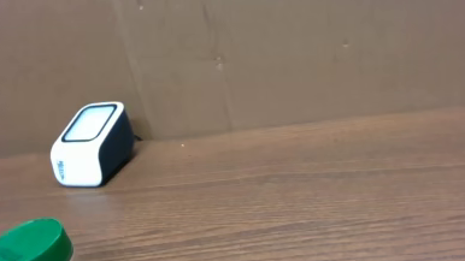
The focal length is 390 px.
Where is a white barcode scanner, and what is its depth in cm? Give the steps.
Location: (90, 152)
Edges: (53, 144), (133, 144)
Apparent span = 133 - 53 = 80 px
Actual span: about 11.6 cm
Distance from the camera = focal length * actual span / apparent span = 390 * 11.6 / 80 = 56.5 cm
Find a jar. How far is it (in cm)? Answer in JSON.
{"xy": [35, 245], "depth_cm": 31.3}
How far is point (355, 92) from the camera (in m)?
0.596
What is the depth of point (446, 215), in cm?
37.1
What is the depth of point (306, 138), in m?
0.576
